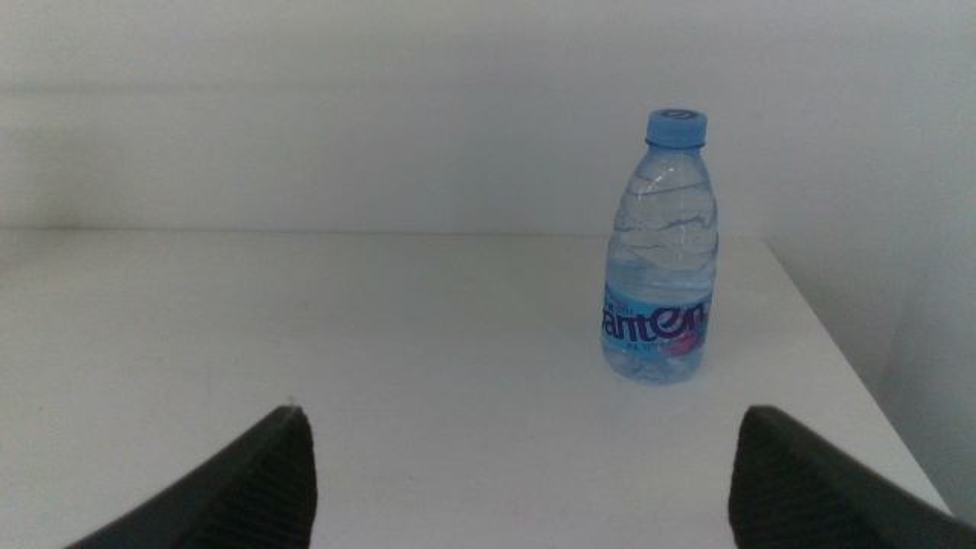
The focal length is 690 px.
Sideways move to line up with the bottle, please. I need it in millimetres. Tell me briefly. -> About 94 mm right, I think.
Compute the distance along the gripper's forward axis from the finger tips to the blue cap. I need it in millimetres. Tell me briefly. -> Close to 282 mm.
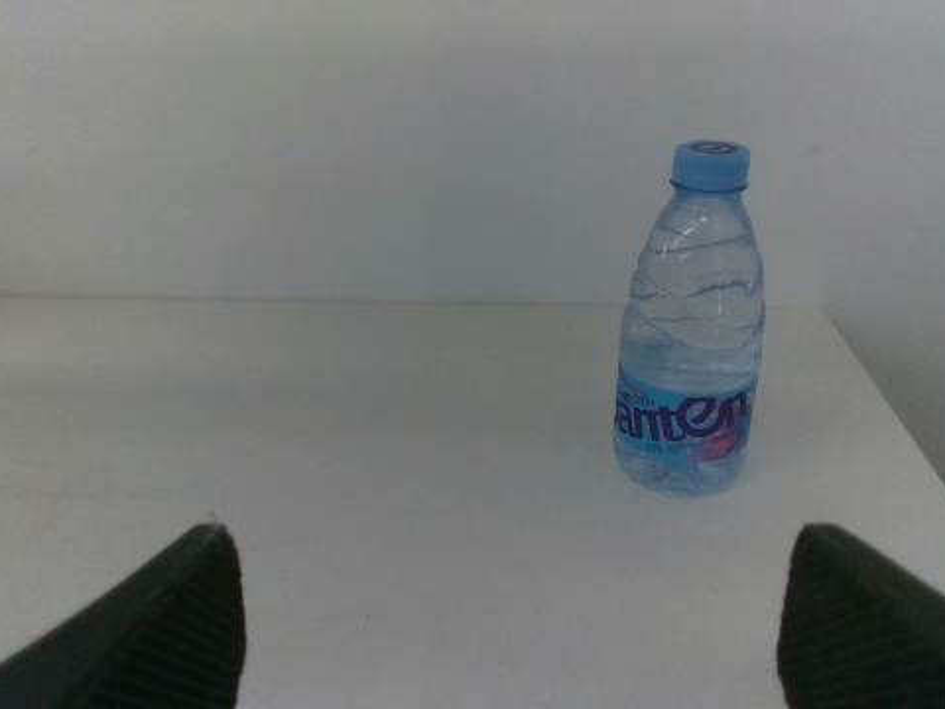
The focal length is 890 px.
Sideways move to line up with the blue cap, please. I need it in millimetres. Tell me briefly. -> About 95 mm right, I think.
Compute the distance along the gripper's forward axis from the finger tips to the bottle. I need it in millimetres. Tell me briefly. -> Close to 284 mm.
